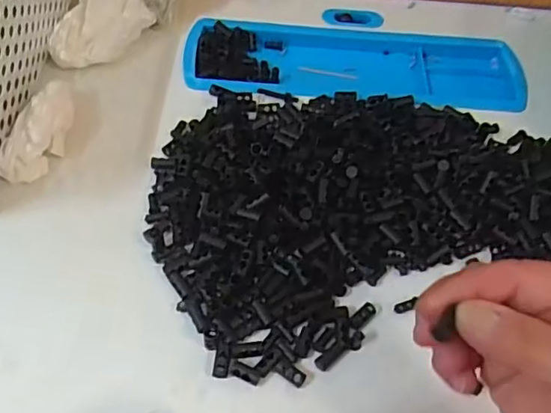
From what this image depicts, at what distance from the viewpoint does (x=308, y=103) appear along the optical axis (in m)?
0.460

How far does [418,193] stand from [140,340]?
213 millimetres

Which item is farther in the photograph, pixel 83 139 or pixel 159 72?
pixel 159 72

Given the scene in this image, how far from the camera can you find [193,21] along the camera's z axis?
508 millimetres

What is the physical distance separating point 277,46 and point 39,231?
0.891 feet

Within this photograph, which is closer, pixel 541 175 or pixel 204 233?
pixel 204 233

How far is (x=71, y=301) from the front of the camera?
35.4cm

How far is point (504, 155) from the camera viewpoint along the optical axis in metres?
0.430

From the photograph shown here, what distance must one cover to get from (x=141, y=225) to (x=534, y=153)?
0.997ft

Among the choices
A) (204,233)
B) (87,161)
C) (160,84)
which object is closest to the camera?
(204,233)

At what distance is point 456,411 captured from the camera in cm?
32.6

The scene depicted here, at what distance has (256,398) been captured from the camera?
12.77 inches

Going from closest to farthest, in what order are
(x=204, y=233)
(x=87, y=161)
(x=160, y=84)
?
(x=204, y=233), (x=87, y=161), (x=160, y=84)

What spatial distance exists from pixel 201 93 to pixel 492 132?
0.238m

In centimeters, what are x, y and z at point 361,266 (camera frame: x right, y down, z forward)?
(5.6, 3.9, 36.5)

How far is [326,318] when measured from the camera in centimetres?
35.0

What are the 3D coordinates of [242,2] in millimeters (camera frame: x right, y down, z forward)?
(-31, -192, 529)

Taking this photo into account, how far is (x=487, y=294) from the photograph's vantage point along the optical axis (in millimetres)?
232

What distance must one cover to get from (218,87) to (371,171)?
14.7 cm

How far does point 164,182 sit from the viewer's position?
0.399m

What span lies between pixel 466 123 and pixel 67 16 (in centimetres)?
34.6

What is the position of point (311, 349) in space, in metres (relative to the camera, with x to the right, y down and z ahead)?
(0.021, 0.086, 0.339)
